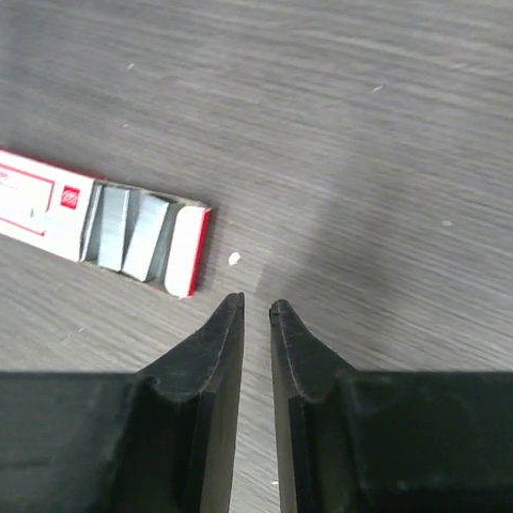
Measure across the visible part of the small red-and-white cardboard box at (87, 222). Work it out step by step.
True span ≈ 3.9 cm
Opposite edges: (77, 261), (100, 178)
Span in pixels = sqrt((100 - 77)^2 + (261 - 178)^2) = 86 px
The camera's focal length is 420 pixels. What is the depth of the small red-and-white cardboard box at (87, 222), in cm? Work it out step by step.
Distance = focal length * true span / span in pixels = 420 * 3.9 / 86 = 19.0 cm
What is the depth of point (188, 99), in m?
0.17
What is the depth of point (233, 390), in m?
0.11
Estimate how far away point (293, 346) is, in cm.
9.7
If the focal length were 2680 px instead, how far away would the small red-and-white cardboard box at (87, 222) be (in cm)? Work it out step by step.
Distance = focal length * true span / span in pixels = 2680 * 3.9 / 86 = 121.5 cm
